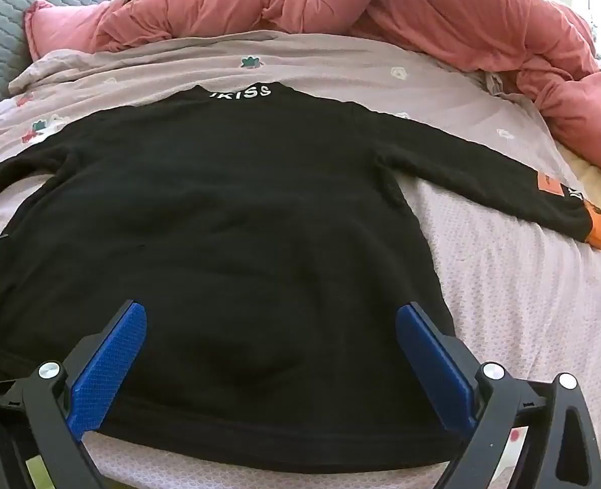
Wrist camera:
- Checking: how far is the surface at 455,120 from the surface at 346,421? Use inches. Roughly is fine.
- around 17 inches
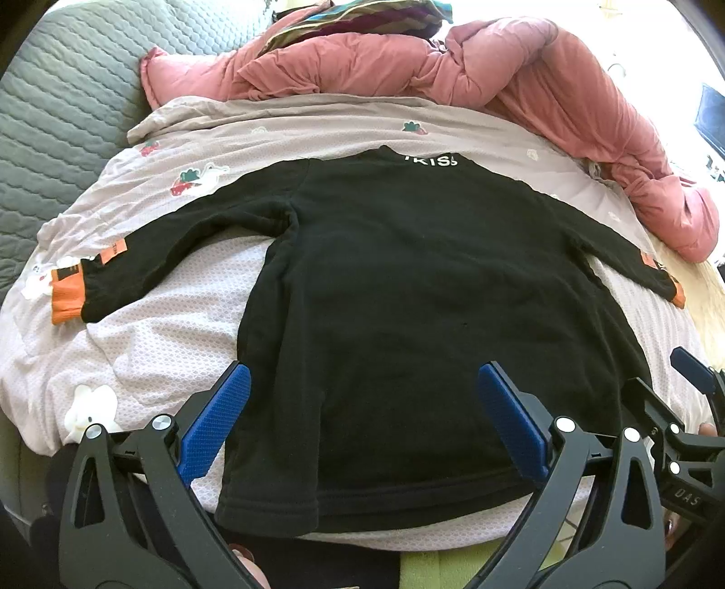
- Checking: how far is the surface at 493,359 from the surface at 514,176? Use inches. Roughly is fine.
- around 15 inches
